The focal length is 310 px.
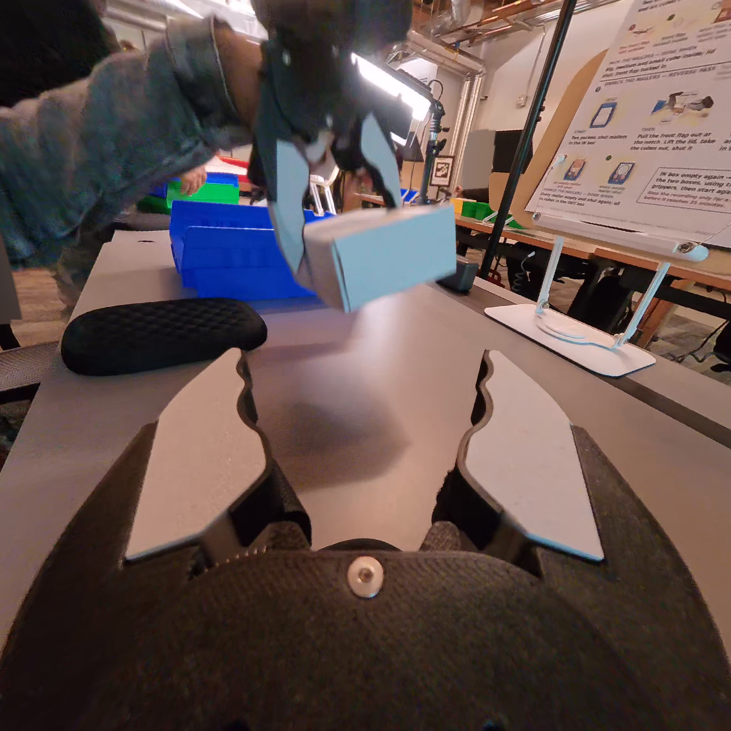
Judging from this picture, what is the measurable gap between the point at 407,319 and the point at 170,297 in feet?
1.125

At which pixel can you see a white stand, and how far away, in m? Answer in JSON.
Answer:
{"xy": [569, 340], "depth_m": 0.474}

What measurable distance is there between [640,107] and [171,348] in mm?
627

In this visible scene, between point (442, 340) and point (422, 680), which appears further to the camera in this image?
point (442, 340)

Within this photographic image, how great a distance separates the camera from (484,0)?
3.794 m

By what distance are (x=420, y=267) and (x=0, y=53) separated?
948mm

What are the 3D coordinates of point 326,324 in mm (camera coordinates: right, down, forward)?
(-54, -57, 424)

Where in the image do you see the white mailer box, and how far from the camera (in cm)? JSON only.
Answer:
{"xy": [379, 253], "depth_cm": 22.6}

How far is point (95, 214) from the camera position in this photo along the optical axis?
0.302 meters

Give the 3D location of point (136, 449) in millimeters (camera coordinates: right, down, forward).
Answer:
(-57, 21, 76)

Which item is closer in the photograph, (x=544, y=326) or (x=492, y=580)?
(x=492, y=580)

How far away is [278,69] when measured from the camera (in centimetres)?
20.3

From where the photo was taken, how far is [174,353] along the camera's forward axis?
0.974 feet

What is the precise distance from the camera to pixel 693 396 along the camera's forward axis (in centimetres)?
38.9

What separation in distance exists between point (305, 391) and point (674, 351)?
3.362m

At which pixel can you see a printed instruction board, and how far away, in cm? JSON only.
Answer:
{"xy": [648, 130], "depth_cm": 38.2}

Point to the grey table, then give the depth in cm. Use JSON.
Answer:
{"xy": [395, 375], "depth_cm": 33.7}

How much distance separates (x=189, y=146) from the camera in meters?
0.273

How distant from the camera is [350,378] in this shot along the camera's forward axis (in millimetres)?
321

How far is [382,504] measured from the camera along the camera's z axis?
0.204 metres

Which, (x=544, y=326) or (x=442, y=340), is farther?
(x=544, y=326)

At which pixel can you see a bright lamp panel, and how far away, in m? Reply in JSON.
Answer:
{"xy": [391, 91], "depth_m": 0.752}
